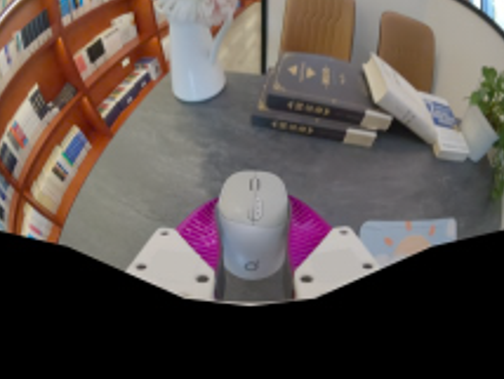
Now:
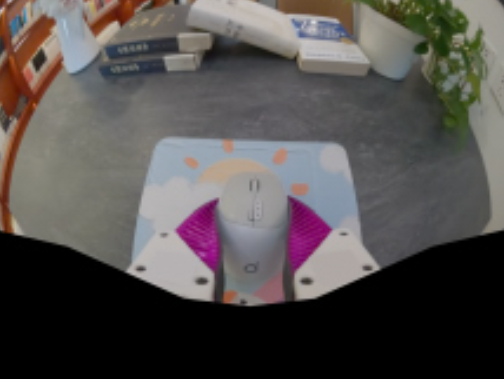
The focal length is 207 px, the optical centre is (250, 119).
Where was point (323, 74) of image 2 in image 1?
[445, 160]
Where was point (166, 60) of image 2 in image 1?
[348, 132]
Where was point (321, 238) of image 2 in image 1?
on the gripper
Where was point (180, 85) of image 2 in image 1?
[361, 164]
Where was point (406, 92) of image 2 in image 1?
[478, 173]
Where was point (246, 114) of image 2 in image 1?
[414, 198]
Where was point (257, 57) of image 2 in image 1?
[408, 139]
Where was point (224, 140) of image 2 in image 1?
[406, 221]
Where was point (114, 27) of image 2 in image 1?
hidden
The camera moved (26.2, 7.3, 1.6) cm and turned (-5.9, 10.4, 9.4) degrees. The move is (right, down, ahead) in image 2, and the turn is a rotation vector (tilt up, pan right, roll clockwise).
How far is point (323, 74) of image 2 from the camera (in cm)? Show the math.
Match in image 1: (445, 160)
Lens distortion: too large to triangulate
Depth by eye ≈ 35.7 cm
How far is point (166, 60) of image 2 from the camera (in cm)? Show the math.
Match in image 1: (348, 132)
Lens distortion: too large to triangulate
Depth by eye ≈ 34.5 cm
